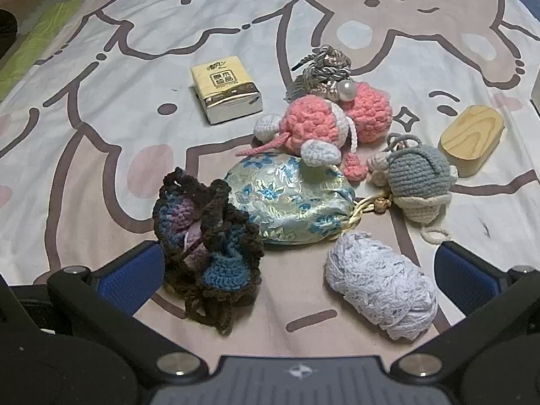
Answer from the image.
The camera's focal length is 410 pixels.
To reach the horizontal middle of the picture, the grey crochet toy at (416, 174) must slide left.
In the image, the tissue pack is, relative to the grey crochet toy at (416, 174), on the left.
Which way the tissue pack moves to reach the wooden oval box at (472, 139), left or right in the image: right.
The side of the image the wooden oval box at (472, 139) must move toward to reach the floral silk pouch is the left.
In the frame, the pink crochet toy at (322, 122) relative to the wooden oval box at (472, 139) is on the left.
